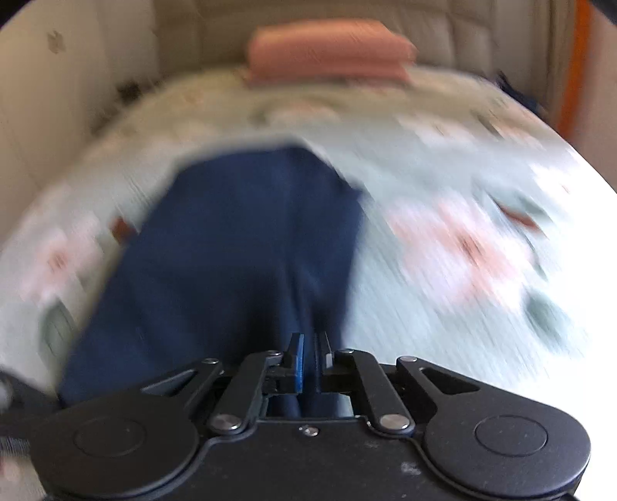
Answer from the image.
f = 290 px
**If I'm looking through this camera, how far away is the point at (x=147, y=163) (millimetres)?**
519mm.

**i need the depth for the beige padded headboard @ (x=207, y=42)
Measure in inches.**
41.4in.

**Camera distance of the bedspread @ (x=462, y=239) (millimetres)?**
339mm.

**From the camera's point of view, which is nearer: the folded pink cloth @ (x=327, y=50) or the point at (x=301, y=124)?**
The point at (x=301, y=124).

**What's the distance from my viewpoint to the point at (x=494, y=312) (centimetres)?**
26.6cm.

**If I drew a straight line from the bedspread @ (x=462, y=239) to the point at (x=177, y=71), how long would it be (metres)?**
1.615m.

